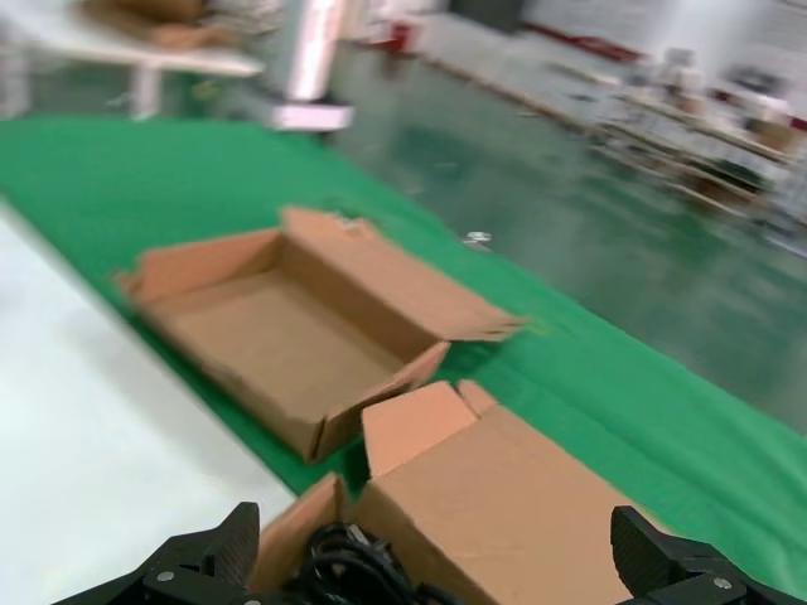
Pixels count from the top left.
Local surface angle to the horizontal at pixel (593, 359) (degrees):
1
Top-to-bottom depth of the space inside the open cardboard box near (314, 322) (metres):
0.05
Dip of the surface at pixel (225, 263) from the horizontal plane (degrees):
84
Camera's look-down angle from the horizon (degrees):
31
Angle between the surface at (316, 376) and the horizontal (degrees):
3
